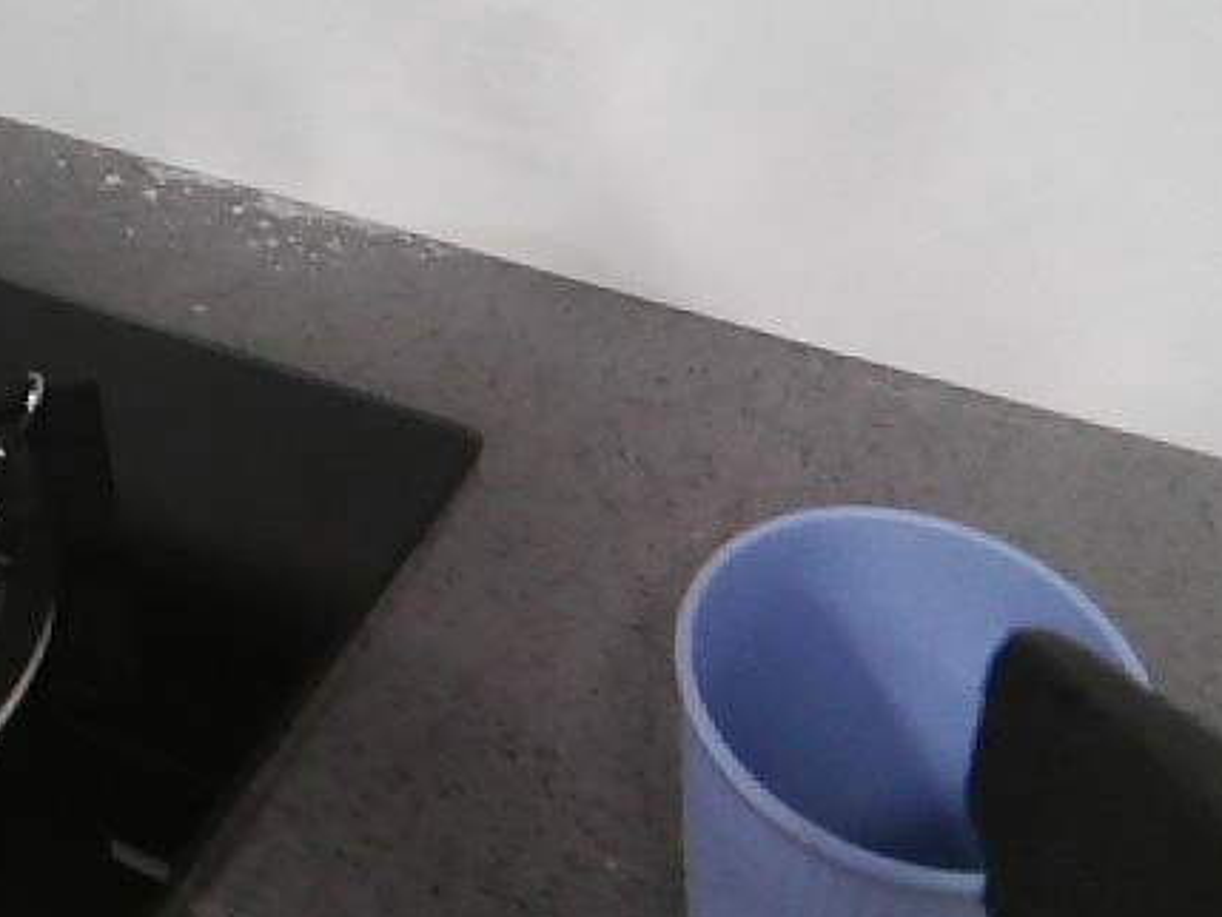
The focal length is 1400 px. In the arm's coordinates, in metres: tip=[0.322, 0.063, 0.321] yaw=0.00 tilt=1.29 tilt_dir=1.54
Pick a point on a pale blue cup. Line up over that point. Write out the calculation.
Pale blue cup: pixel (827, 844)
Spot straight below the gripper: below the picture
Offset right in the picture ≈ 0.059 m
Offset up in the picture ≈ 0.056 m
Picture right, in the arm's axes = (cos(yaw), sin(yaw)) = (cos(0.00), sin(0.00)) = (1.000, 0.000)
Picture up, in the arm's axes = (-sin(yaw), cos(yaw)) = (0.000, 1.000)
Move = offset right × picture right + offset up × picture up = 0.059 × (1.000, 0.000) + 0.056 × (0.000, 1.000) = (0.059, 0.056) m
Target = tip + move = (0.322, 0.063) + (0.059, 0.056) = (0.381, 0.119) m
Length of the move = √(0.059² + 0.056²) = 0.081 m
Already lined up (within 0.02 m)? 0.081 ≥ 0.02, so no
